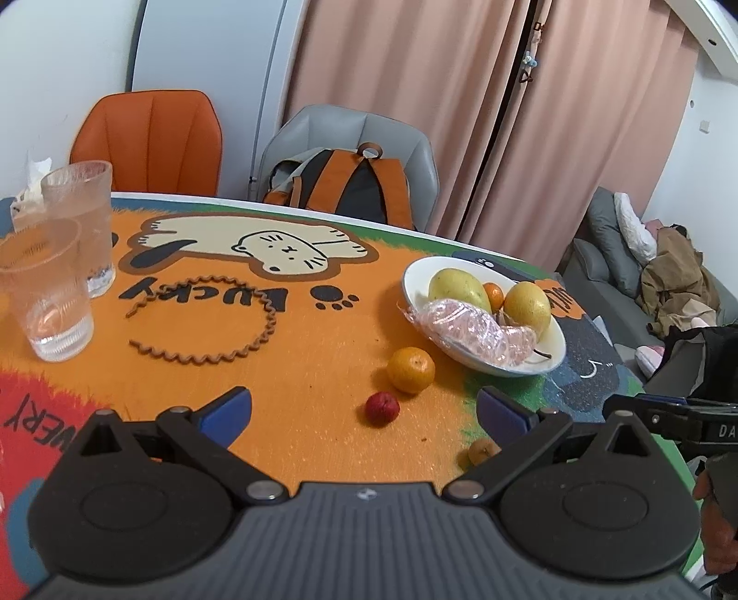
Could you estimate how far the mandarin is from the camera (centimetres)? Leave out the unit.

27.0

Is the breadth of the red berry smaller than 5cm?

yes

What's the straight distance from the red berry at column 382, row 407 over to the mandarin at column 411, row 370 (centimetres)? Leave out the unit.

4.1

